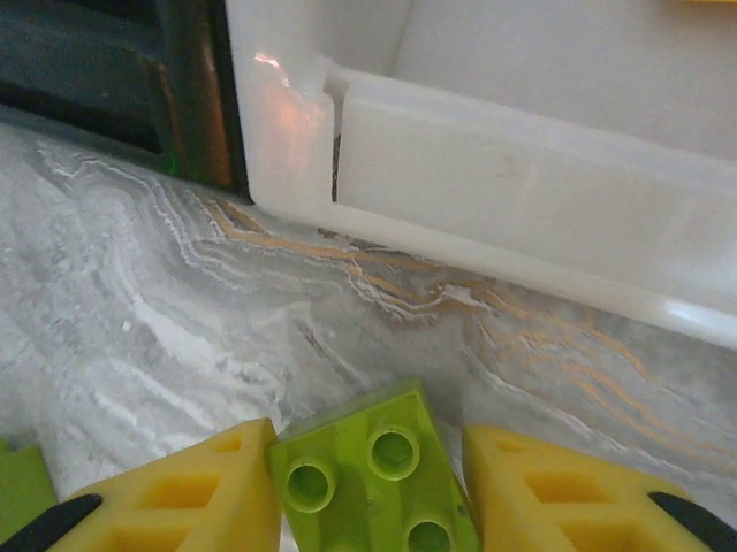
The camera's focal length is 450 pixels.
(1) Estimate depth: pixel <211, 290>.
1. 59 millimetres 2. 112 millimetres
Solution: 2
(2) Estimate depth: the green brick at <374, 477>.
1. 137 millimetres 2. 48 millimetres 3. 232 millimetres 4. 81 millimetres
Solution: 4
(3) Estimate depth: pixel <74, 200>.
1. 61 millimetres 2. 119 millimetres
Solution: 2
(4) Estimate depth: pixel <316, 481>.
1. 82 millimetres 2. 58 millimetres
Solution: 1
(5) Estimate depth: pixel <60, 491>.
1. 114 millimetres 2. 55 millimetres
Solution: 1
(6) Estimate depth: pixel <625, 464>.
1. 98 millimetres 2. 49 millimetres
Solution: 1
